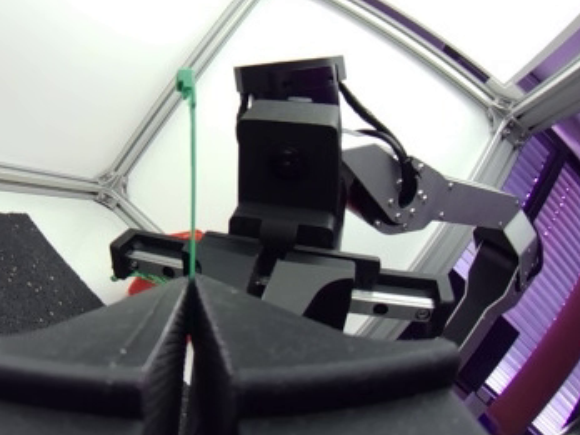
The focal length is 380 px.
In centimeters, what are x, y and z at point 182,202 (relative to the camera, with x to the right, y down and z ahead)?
(-25.9, -3.6, 89.0)

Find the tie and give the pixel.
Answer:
(194, 165)

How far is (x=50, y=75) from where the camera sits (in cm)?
51.9

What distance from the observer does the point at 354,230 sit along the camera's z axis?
853 mm

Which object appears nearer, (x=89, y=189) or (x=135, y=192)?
(x=89, y=189)

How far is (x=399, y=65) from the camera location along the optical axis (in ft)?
2.767

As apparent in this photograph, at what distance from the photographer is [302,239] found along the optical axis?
165 mm

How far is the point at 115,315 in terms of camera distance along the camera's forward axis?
2.36 inches

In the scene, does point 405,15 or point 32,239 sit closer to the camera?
point 32,239

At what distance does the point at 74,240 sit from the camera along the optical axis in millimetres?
589

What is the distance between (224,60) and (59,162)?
1.559ft

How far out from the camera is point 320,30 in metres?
0.861

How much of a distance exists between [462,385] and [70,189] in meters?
2.032

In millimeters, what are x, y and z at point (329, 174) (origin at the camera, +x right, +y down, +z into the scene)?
(17, -18, 159)

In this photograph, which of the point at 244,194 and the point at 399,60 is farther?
the point at 399,60

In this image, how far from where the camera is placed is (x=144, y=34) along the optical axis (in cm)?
66.2

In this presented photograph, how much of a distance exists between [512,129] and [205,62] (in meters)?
0.766

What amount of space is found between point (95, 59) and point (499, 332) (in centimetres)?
206.4
